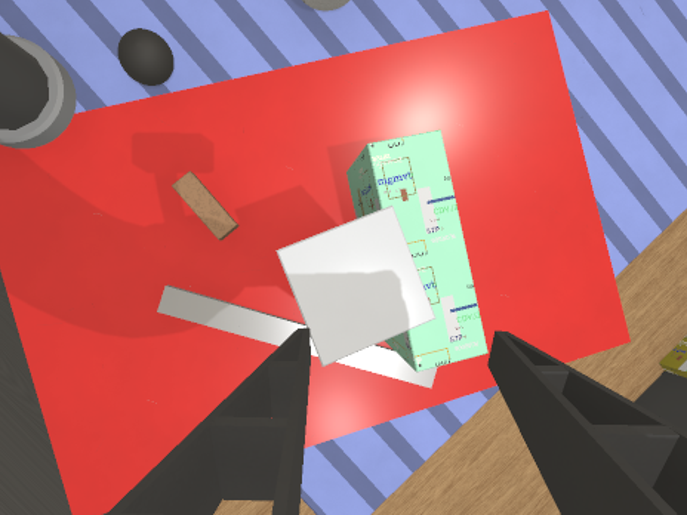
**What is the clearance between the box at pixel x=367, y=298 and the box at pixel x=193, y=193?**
About 46 millimeters

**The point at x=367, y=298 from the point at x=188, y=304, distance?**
About 209 millimeters

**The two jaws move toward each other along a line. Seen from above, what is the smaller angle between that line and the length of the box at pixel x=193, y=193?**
About 49 degrees

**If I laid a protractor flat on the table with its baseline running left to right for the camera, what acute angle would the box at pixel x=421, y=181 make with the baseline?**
About 78 degrees

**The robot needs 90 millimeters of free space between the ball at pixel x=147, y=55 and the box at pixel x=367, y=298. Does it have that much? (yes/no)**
Yes

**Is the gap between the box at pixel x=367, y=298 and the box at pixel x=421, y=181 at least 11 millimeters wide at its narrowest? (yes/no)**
No

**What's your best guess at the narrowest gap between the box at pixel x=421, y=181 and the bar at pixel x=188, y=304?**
About 7 millimeters

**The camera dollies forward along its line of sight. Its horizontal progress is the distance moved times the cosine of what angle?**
About 81 degrees

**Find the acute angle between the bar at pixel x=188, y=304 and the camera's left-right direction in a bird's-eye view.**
About 17 degrees

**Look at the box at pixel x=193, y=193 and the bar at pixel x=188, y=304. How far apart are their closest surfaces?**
About 53 millimeters

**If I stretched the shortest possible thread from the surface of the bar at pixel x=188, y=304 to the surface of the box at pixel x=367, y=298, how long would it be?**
About 16 millimeters

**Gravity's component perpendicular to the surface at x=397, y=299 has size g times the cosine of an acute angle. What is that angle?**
About 0 degrees

